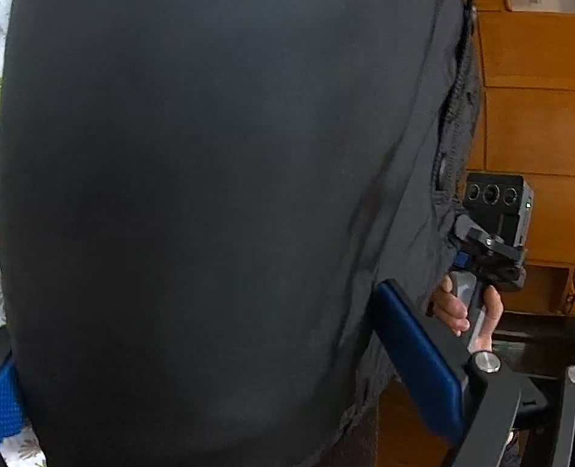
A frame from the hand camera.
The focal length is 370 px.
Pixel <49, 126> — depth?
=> 2.3 inches
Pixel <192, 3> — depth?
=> 2.3 inches
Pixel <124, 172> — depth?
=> 2.4 inches
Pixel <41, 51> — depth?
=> 2.2 inches
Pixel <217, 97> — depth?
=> 2.6 inches
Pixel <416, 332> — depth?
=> 3.9 inches
